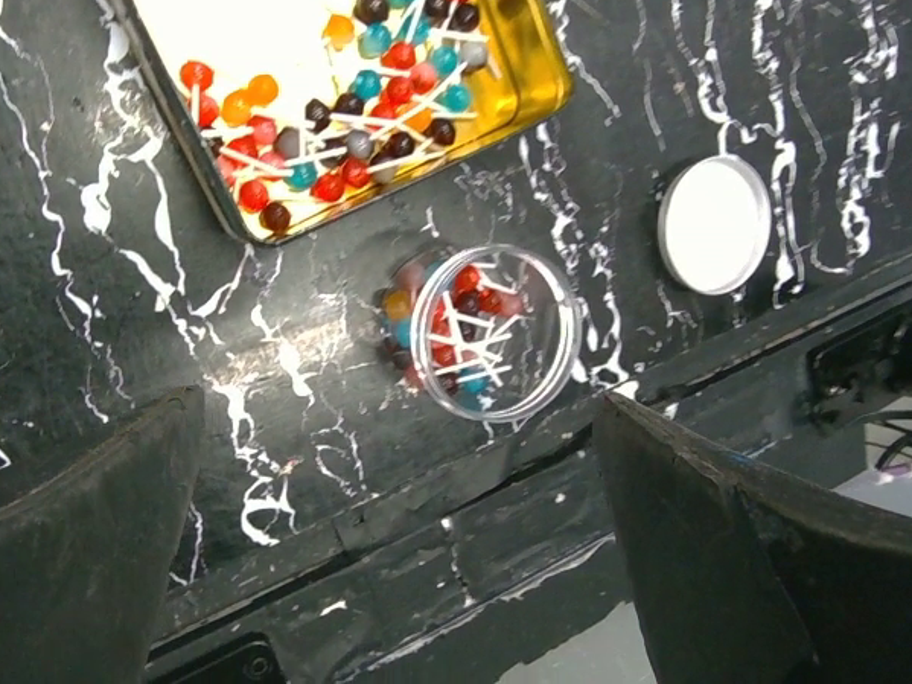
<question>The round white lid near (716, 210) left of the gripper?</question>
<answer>No</answer>
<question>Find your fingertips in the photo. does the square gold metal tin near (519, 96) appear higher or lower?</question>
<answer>Higher</answer>
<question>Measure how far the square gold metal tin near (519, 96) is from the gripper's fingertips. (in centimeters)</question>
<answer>24.7 cm</answer>
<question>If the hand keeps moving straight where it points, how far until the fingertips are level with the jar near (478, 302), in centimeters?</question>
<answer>14.9 cm</answer>
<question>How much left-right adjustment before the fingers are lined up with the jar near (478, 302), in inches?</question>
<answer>1.6 in right</answer>
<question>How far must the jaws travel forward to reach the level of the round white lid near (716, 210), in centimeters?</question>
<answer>23.8 cm</answer>
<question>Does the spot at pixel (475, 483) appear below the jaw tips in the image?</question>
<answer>Yes</answer>
